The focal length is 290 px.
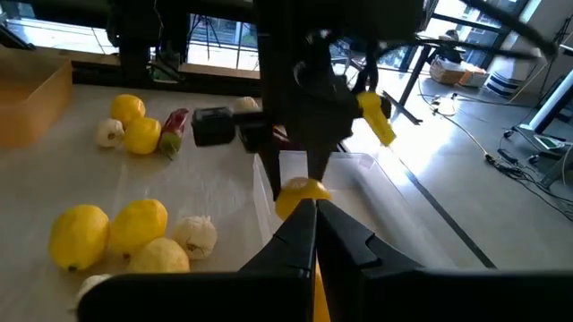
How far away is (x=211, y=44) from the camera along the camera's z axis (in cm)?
354.0

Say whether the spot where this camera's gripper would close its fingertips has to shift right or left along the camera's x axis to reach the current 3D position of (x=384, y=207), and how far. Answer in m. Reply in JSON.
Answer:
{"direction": "right", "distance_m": 0.121}

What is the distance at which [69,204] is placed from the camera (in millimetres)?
338

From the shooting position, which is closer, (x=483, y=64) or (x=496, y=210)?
(x=496, y=210)

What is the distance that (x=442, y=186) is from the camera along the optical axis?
220.5 centimetres

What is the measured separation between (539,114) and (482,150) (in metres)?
1.168

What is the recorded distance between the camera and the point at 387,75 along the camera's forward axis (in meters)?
4.018

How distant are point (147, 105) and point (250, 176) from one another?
27.0 centimetres

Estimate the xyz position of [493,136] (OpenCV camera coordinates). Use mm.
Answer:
(2279, -286, 3247)

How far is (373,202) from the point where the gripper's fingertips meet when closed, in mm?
342

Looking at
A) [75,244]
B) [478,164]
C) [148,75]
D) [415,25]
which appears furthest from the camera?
[478,164]

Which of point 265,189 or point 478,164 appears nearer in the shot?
point 265,189

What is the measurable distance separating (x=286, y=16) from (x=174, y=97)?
45.7cm

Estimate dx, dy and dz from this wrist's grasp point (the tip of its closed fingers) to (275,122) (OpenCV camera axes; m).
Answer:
(-0.025, -0.053, 0.150)

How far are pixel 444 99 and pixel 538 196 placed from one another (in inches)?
76.50

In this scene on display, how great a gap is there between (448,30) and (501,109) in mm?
1404

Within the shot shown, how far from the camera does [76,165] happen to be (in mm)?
388

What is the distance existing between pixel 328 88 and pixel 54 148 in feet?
1.338

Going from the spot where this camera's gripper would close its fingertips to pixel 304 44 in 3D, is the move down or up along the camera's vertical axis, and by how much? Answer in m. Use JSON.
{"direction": "up", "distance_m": 0.110}

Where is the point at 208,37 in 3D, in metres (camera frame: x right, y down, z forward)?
(-1.021, -1.518, 3.514)

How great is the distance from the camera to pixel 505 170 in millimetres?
2641

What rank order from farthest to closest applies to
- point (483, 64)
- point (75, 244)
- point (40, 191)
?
point (483, 64)
point (40, 191)
point (75, 244)

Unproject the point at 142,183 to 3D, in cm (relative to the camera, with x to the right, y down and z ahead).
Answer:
(-20.1, 3.0, 39.0)

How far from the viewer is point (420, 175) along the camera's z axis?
7.465 ft

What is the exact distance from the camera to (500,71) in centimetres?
461.8

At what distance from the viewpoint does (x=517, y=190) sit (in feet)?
7.861
